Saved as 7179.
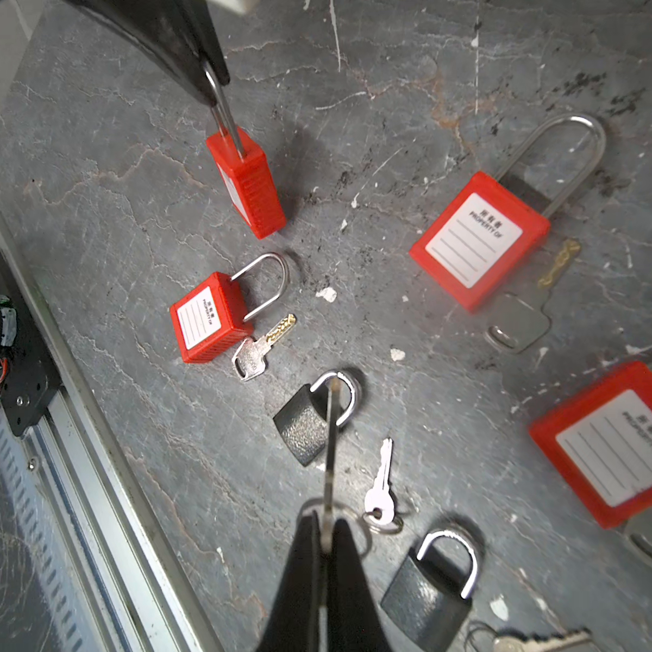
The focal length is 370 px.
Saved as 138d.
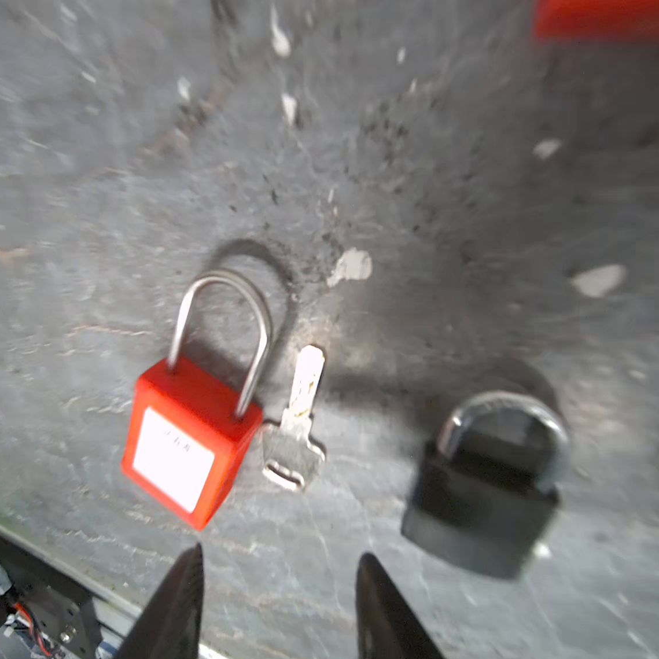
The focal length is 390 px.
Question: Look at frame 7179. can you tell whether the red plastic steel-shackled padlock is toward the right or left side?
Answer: Right

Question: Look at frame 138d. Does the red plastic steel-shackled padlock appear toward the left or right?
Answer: Left

